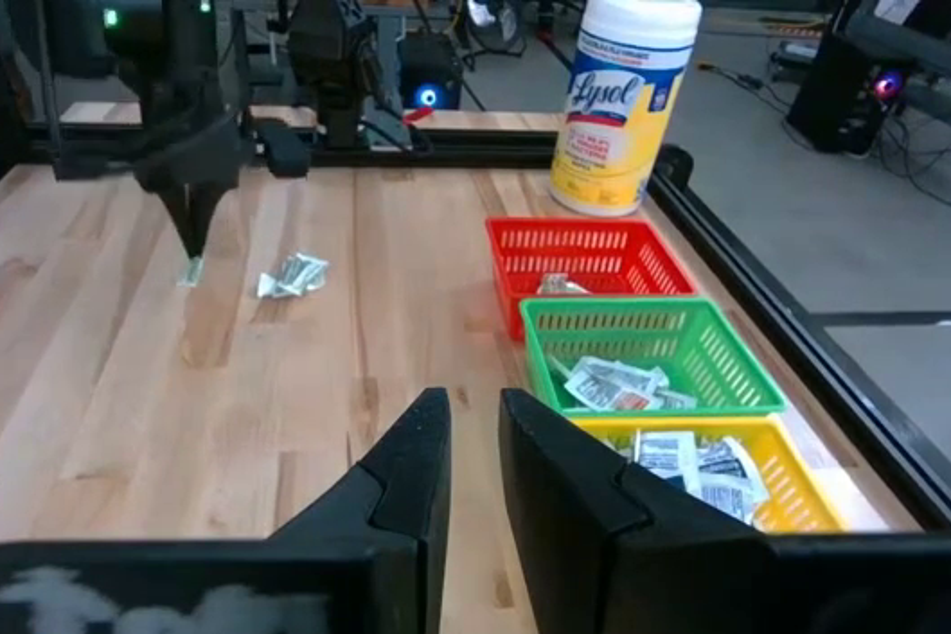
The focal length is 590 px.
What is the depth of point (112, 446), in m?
0.373
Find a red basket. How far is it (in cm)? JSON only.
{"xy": [612, 257], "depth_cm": 54.5}
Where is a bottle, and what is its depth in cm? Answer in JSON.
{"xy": [637, 35], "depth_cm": 52.7}
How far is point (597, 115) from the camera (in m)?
0.581
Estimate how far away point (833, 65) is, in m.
3.147
